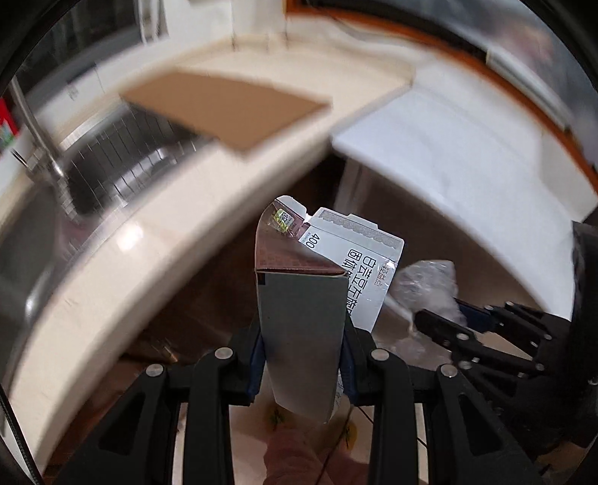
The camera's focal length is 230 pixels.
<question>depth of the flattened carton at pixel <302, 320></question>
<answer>Around 8 cm.</answer>
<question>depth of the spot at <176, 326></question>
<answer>Around 25 cm.</answer>
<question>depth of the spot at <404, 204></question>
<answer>Around 30 cm.</answer>
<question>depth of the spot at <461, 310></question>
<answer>Around 13 cm.</answer>
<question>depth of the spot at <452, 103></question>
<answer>Around 39 cm.</answer>
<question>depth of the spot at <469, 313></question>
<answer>Around 12 cm.</answer>
